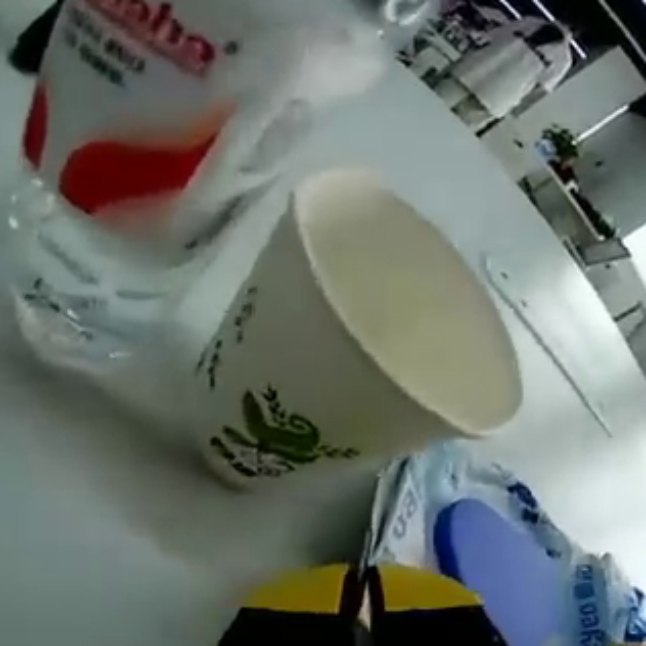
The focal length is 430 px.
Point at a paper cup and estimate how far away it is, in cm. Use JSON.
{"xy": [362, 348], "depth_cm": 7.0}
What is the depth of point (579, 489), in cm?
33.3
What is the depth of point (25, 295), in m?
0.103
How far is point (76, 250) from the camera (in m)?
0.067
